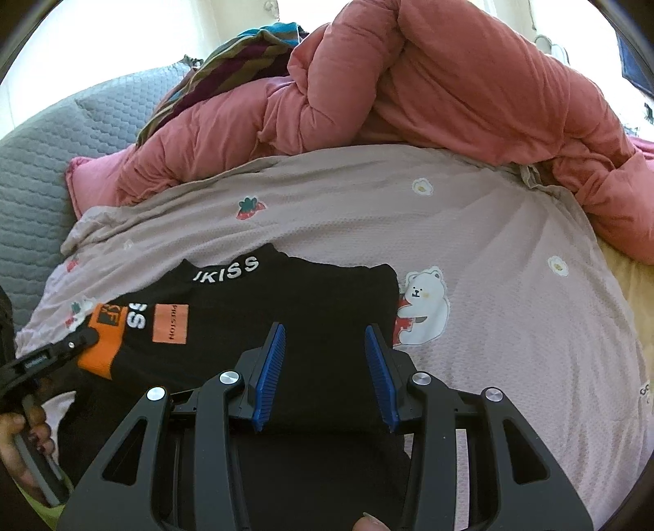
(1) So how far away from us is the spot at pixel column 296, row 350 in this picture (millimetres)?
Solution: Around 215 mm.
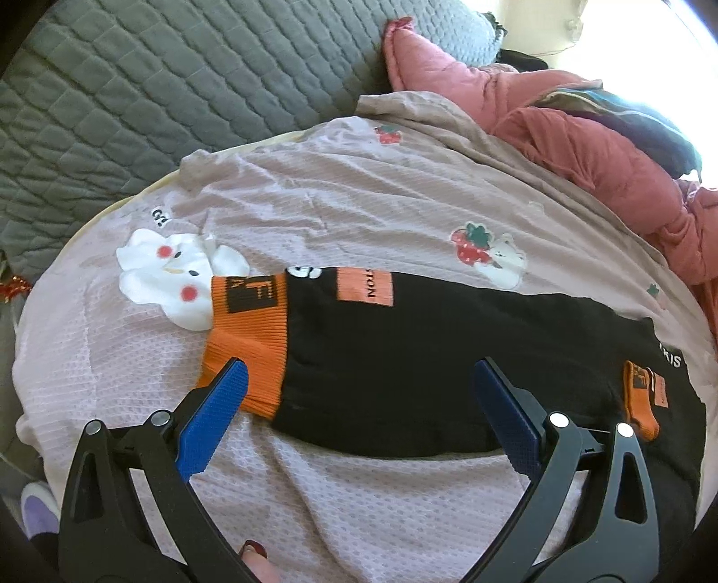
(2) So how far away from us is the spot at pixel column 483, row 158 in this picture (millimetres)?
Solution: Around 416 mm.
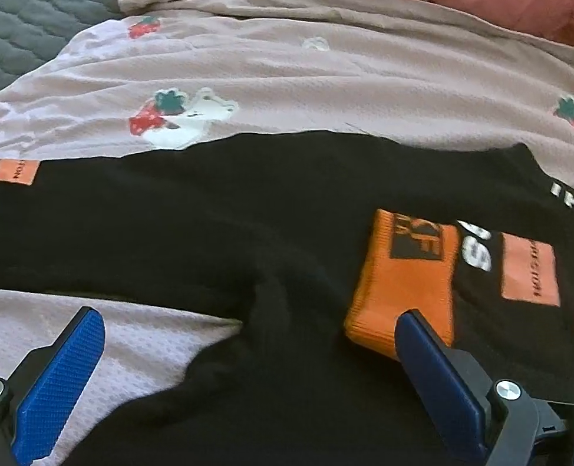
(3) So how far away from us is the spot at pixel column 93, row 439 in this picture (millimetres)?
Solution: Around 119 mm.
